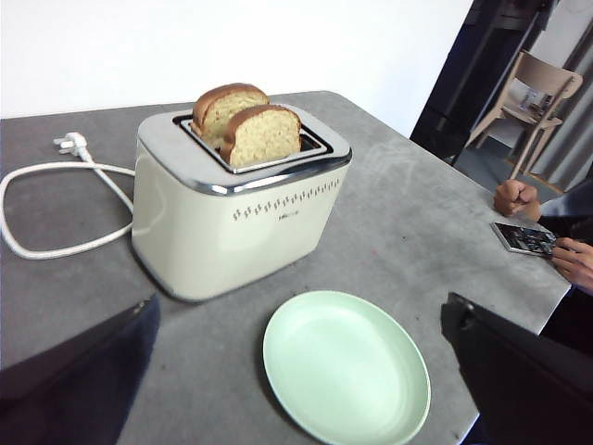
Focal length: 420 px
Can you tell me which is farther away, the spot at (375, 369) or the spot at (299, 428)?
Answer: The spot at (375, 369).
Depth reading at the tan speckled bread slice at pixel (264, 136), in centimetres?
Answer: 46.0cm.
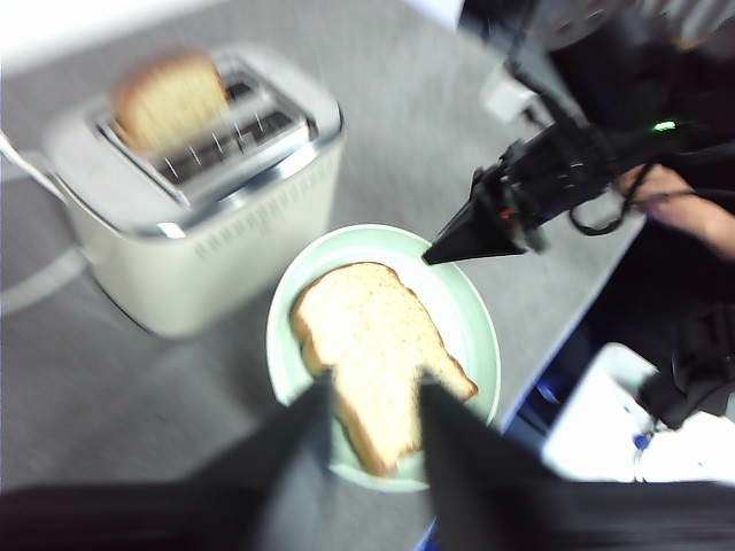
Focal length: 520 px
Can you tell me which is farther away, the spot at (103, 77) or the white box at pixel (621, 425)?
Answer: The spot at (103, 77).
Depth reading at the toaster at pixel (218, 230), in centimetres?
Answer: 43.3cm.
